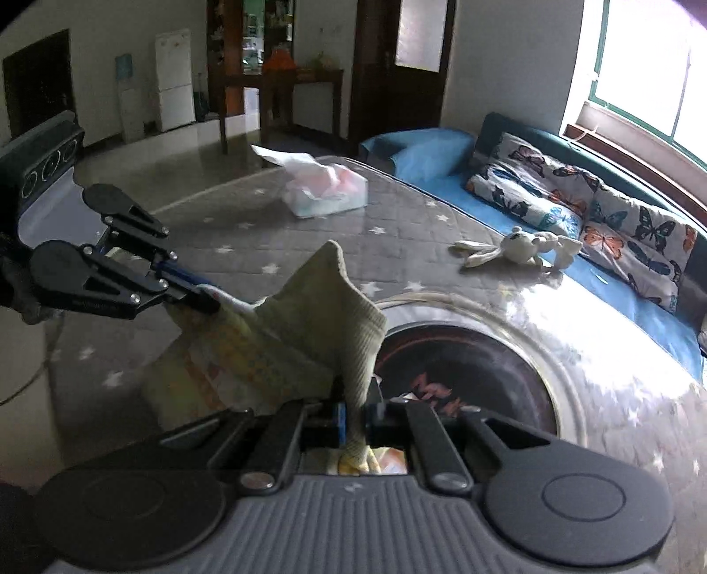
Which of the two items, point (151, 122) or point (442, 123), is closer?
point (442, 123)

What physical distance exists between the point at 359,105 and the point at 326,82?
1.247 ft

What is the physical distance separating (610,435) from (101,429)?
21.07 inches

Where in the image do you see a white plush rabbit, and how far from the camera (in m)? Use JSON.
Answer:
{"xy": [517, 247], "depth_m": 0.450}

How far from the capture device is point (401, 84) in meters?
2.10

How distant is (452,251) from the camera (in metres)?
0.48

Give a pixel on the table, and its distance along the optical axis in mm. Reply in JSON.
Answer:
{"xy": [442, 265], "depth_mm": 452}

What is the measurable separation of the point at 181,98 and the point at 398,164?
377.2cm

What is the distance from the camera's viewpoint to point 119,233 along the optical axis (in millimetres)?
202

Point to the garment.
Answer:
(309, 327)

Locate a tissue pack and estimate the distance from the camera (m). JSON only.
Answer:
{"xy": [326, 188], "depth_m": 0.498}

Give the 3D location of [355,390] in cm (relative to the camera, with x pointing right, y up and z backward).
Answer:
(0.1, -3.2, -12.2)

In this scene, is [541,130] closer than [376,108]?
Yes

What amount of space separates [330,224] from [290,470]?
47.3cm

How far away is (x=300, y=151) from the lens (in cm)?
263.3

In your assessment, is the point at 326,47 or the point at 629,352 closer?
the point at 629,352

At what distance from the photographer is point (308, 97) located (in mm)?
2571

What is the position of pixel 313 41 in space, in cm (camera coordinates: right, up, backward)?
(-34.4, 229.3, -215.2)

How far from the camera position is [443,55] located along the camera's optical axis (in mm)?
1565

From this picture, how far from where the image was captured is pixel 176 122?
3.38 m

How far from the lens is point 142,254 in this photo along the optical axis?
0.729 feet

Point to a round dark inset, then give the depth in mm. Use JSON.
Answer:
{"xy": [464, 367], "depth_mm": 329}
